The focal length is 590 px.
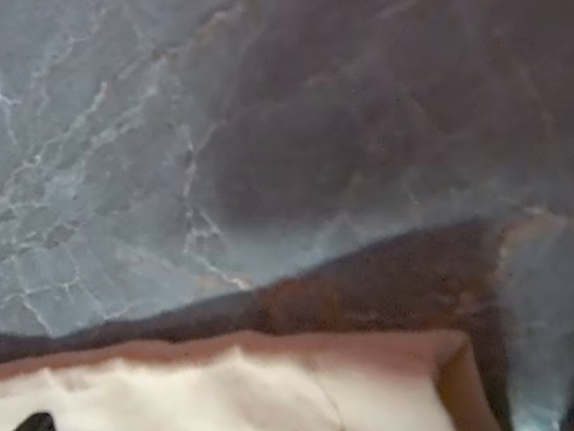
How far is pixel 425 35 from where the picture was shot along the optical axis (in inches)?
3.74

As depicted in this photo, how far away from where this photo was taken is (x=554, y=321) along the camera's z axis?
99 millimetres

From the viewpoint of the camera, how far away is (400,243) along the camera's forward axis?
0.350 ft

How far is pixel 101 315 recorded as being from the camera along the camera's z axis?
5.58 inches

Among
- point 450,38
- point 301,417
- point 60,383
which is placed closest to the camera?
point 450,38

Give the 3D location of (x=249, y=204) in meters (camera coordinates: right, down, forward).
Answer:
(-0.007, -0.003, 0.118)

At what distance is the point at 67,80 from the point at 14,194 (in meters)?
0.03

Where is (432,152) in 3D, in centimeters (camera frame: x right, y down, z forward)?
(2.5, -1.0, 10.0)

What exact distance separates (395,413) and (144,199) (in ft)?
0.21

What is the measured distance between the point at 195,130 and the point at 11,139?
0.05 m

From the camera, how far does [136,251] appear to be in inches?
5.22

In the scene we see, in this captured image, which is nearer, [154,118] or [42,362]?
[154,118]

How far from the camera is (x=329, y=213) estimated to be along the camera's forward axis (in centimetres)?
11.1

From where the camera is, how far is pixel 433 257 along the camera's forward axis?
0.10 meters

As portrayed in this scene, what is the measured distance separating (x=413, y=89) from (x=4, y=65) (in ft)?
0.32

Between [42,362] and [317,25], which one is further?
[42,362]

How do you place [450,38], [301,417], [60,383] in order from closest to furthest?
[450,38]
[301,417]
[60,383]

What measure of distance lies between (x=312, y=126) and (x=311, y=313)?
1.35 inches

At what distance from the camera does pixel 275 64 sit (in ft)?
0.35

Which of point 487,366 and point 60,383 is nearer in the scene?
point 487,366

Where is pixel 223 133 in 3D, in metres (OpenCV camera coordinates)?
(-0.013, -0.016, 0.116)

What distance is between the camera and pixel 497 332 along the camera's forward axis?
0.340 feet

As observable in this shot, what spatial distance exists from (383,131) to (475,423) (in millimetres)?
49
